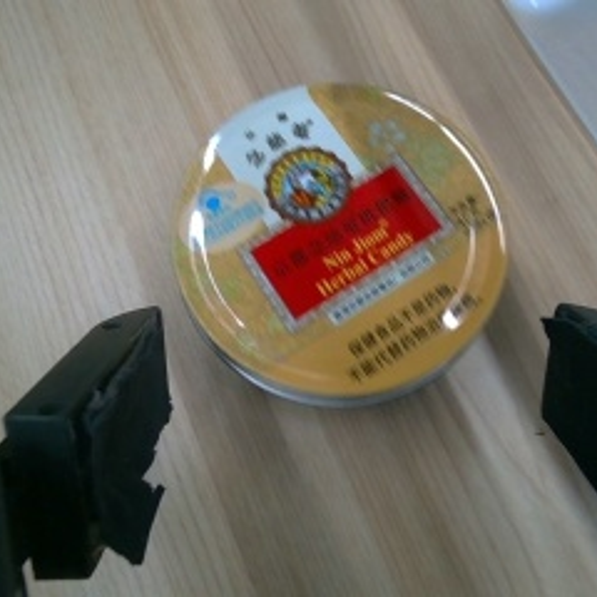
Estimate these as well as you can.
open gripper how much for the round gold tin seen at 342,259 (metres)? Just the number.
0.07
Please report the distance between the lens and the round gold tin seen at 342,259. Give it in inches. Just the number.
4
